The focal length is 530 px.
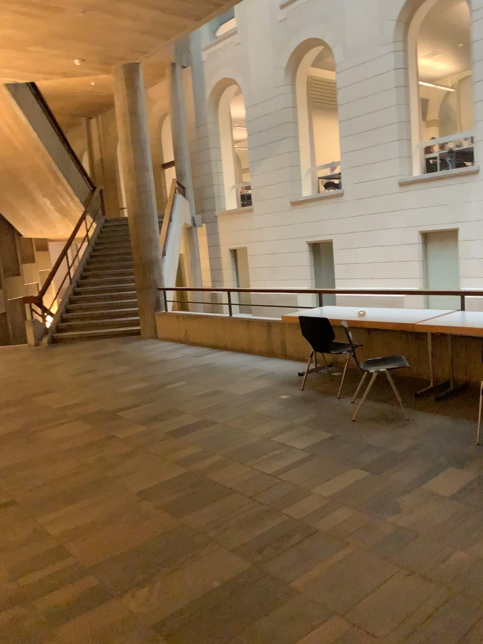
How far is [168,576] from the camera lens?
2600 mm

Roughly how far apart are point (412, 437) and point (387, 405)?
79 centimetres

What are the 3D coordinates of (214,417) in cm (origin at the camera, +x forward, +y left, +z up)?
(498, 27, -91)

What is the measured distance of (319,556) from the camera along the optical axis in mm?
2652

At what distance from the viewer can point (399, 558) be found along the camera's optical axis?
2.58m

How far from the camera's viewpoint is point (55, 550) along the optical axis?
2.89 meters

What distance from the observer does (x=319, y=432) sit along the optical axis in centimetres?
436

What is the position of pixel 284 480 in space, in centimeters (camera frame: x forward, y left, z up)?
(354, -28, -106)

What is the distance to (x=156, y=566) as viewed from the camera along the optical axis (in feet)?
8.82

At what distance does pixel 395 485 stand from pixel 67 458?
2.49m

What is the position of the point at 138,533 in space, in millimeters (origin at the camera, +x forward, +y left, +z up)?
(3012, 587, -1203)

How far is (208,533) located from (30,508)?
4.13 ft

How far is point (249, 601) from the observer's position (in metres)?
2.37

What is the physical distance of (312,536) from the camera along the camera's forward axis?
9.32 feet

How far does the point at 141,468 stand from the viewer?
392 centimetres
